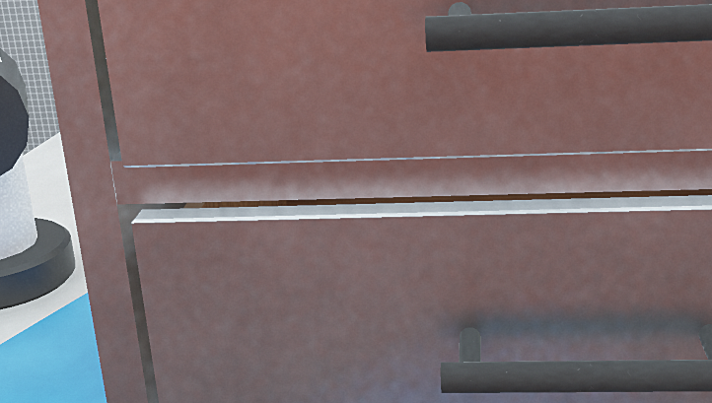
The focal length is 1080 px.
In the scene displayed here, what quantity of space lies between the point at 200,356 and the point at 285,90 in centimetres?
11.4

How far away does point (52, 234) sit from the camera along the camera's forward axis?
0.974 m

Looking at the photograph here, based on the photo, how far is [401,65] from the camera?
0.372 metres

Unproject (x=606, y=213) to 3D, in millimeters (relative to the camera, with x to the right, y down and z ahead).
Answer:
(89, 4, 383)

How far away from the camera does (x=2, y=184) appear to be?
0.912 m

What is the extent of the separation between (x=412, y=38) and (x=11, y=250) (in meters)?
0.653

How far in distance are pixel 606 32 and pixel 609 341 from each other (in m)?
0.130

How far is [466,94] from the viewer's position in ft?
1.223

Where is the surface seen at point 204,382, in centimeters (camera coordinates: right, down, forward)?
(-6.0, 7.1, 42.6)

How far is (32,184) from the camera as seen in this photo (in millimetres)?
1215

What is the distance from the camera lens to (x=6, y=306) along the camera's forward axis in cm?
91.3

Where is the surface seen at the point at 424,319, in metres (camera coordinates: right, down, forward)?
(0.026, 0.045, 0.406)

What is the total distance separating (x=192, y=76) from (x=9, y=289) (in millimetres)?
588

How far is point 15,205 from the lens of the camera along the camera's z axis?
92.6cm

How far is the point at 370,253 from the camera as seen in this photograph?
1.307 ft

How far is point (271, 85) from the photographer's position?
14.92 inches
